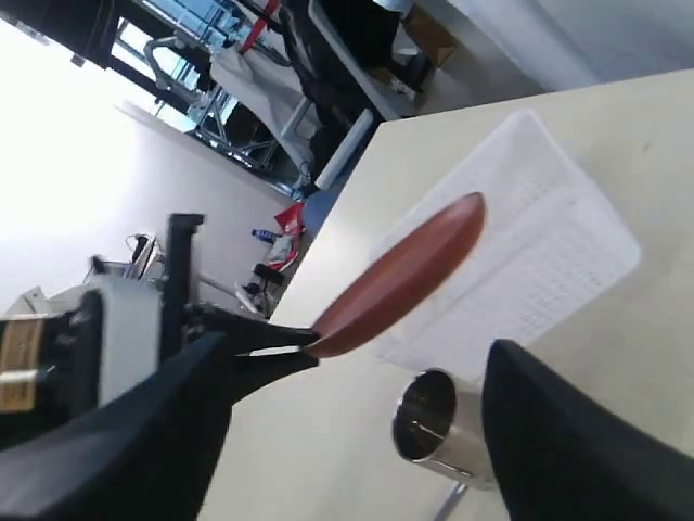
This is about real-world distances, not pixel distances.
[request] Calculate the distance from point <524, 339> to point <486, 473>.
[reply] 111 mm
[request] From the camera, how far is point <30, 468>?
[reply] 63 mm
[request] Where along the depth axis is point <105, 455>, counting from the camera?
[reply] 67 mm
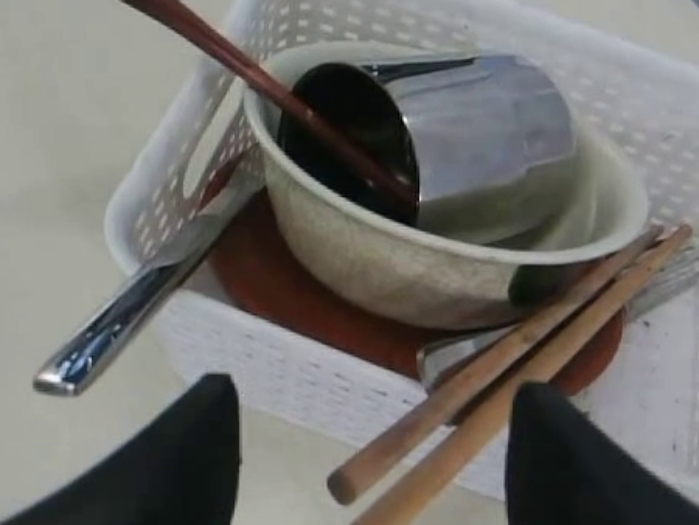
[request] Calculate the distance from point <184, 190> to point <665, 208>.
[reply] 199 mm
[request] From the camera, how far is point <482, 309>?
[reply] 213 mm
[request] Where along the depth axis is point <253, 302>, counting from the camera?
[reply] 225 mm
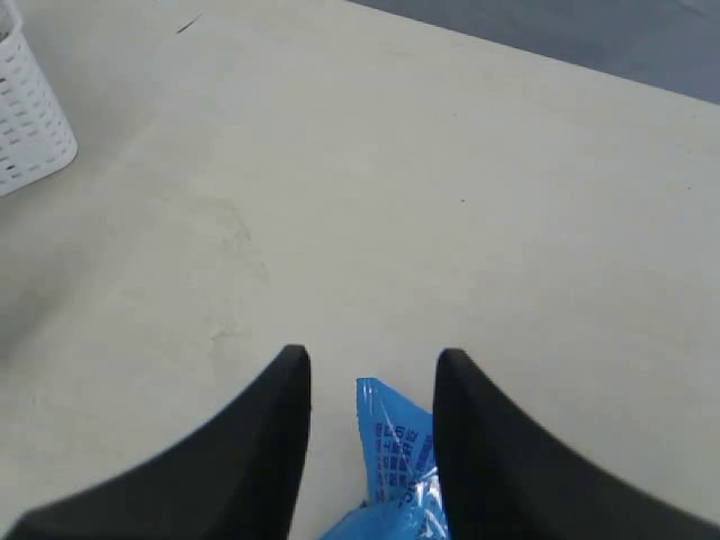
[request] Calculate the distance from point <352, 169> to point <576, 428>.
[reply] 209 mm
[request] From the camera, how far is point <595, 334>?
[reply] 320 mm
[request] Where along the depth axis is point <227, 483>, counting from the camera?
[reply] 73 mm
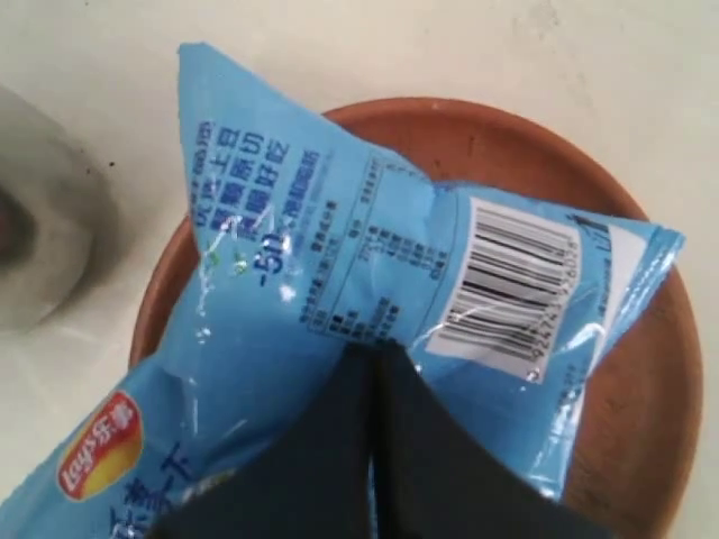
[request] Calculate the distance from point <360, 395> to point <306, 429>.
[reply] 15 mm
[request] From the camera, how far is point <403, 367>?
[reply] 105 mm
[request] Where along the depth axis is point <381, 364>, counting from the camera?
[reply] 106 mm
